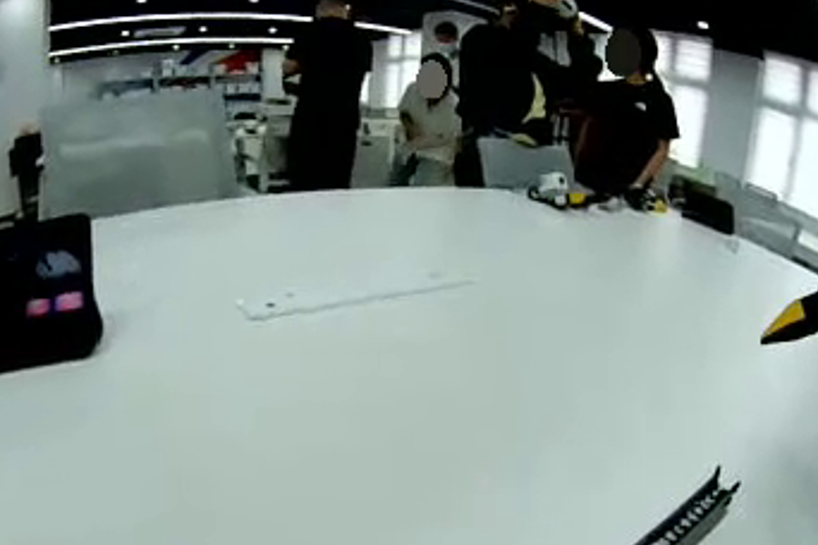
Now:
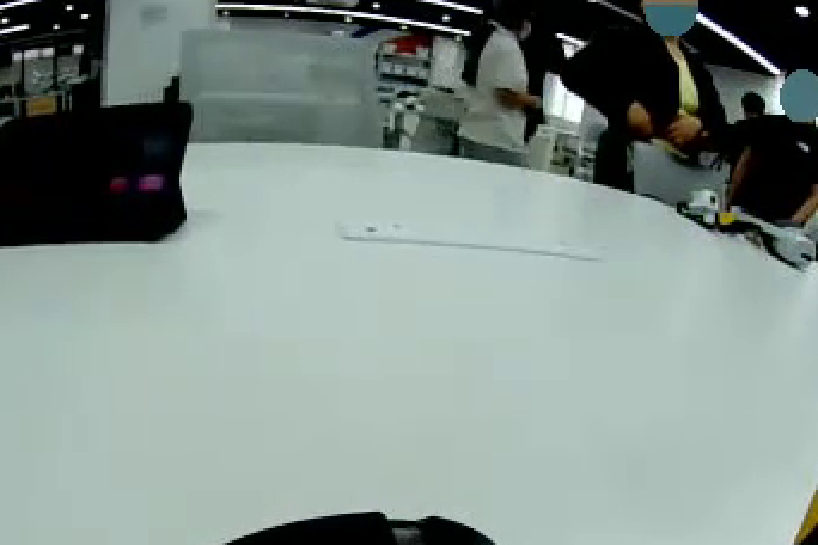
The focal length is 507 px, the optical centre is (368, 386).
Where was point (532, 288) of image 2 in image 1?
[424, 331]
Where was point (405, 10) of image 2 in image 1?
[232, 29]
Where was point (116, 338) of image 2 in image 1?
[103, 471]
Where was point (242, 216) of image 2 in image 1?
[151, 311]
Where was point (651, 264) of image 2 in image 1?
[519, 270]
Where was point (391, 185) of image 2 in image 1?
[273, 243]
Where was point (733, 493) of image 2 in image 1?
[626, 476]
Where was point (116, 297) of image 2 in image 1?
[80, 428]
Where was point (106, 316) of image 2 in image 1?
[83, 451]
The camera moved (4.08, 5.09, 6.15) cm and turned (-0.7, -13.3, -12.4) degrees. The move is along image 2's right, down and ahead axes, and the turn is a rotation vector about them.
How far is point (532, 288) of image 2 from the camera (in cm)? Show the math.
In image 1: (424, 331)
Lens distortion: too large to triangulate
Depth ≈ 42.4 cm
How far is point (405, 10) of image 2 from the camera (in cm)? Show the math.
In image 1: (232, 29)
Lens distortion: too large to triangulate
Depth ≈ 495.5 cm
